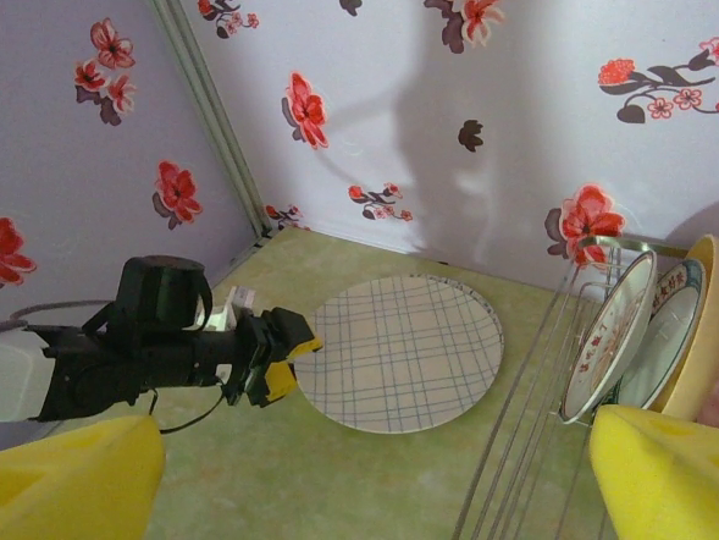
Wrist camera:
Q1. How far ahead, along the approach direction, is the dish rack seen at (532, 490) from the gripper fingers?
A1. Still 24.3 cm.

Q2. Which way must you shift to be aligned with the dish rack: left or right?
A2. Right!

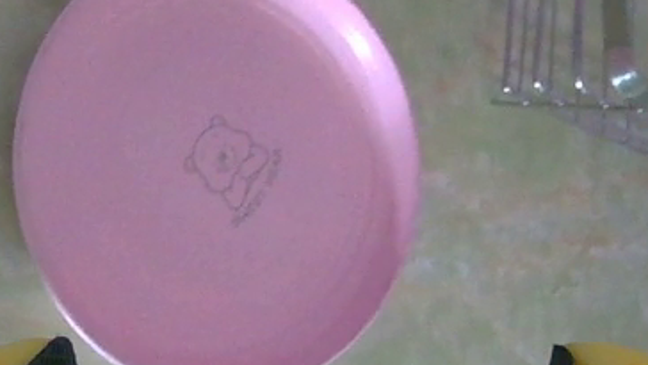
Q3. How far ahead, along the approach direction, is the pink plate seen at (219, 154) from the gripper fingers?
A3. Still 20.5 cm.

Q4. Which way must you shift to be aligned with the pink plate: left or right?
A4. Left!

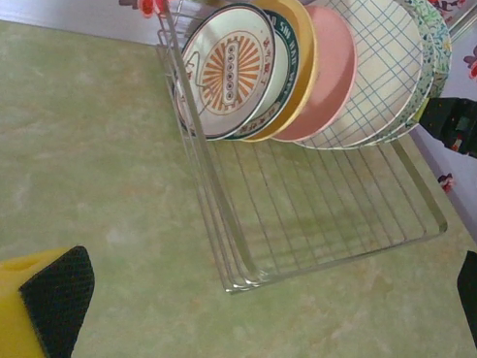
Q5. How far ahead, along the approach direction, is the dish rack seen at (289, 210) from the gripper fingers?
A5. Still 33.6 cm.

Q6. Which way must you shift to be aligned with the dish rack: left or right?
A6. Right!

